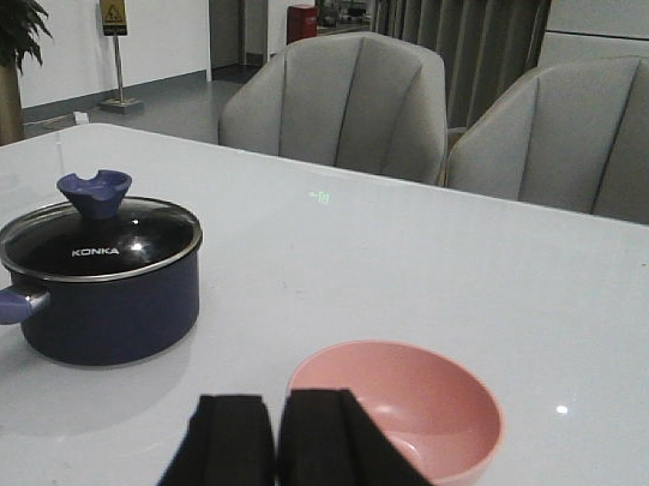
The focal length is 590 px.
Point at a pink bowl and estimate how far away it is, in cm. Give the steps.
Position in the image: (409, 414)
Edges: (329, 347), (492, 454)
Apparent size = sqrt((492 - 329)^2 + (454 - 347)^2) = 195 px
Actual size ≈ 13.0 cm
Depth = focal length * actual size / apparent size = 590 * 13.0 / 195 = 39.3 cm
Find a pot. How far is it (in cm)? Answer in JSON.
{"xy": [109, 300], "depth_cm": 46.2}
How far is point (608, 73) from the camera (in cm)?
103.5
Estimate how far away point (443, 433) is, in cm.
41.0
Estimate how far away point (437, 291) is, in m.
0.622
